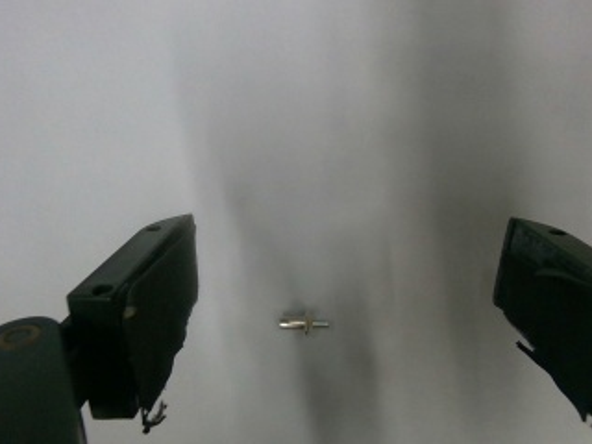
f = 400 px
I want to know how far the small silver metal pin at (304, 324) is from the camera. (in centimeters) 14.6 cm, roughly.
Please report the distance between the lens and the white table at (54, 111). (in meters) Roughly 0.127 m from the viewpoint.
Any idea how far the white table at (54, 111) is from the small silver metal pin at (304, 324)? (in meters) That's roughly 0.108 m.
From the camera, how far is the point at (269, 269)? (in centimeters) It's 14.2 cm away.
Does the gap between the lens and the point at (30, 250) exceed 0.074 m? yes
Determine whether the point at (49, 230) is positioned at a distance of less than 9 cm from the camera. no
